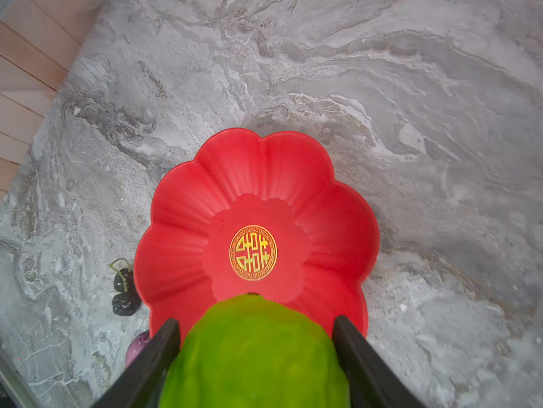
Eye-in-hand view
The surface at column 227, row 126 and the gold emblem near column 253, row 252: which one is nearer to the camera?
gold emblem near column 253, row 252

How far from the red fruit bowl near column 189, row 218 is the gold emblem near column 253, row 252, in inches?
3.6

So how far away from us is the red fruit bowl near column 189, row 218 in this picture, in inches?
11.2

Looking at this photo, what's the depth of the surface at column 171, row 233, in inches?
10.6

I want to know how far the surface at column 285, row 278 is from the surface at column 78, row 224. Give it in inches.
14.2

Estimate the distance between the camera and the surface at column 43, row 296. Give it in inches.
13.6

is the camera less than 20 in away from the surface at column 470, row 132
Yes.

